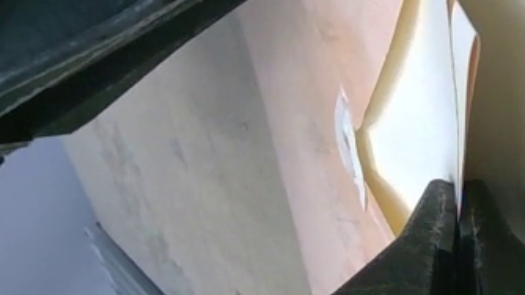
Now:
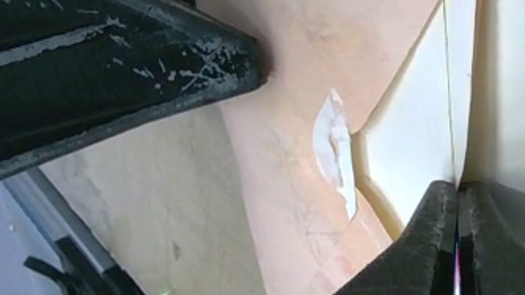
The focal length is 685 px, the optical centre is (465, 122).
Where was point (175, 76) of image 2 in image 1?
moved
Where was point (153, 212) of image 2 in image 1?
[215, 266]
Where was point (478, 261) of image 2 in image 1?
on the gripper
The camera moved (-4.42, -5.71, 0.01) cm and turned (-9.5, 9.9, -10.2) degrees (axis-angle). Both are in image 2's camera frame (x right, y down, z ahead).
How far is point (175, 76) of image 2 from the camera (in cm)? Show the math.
Match in image 1: it moved, so can't triangulate
Depth by eye ≈ 16.1 cm
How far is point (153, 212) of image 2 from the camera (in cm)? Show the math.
Match in image 1: (215, 266)
Lens distortion: small
Without the rotation = (215, 266) rotated by (9.5, -9.9, 10.2) degrees = (63, 98)
Disparity in y = 98 - 212 = -114 px
Pixels from centre = 98 - 122 = -24 px
Depth = (focal length * move down - pixels from centre * move ahead) / disparity = (685 * (-5.71) - (-24) * 0.01) / (-114) = (-3911.35 - (-0.24)) / (-114) = -3911.11 / (-114) = 34.3 cm
